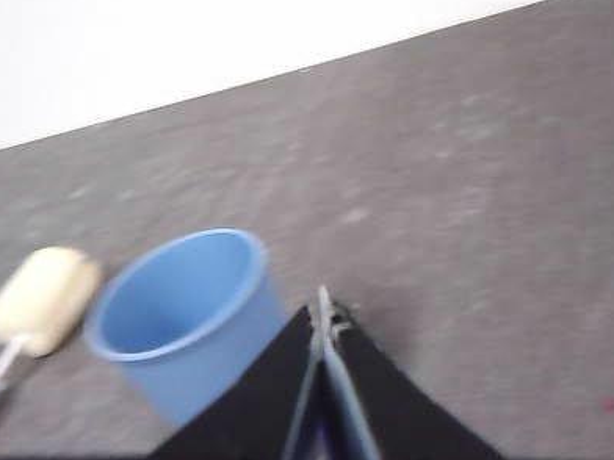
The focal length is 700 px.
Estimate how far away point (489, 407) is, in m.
0.331
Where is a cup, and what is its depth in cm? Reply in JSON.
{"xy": [187, 318], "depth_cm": 35.6}
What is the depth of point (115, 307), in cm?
32.7
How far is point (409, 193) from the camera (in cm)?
51.1
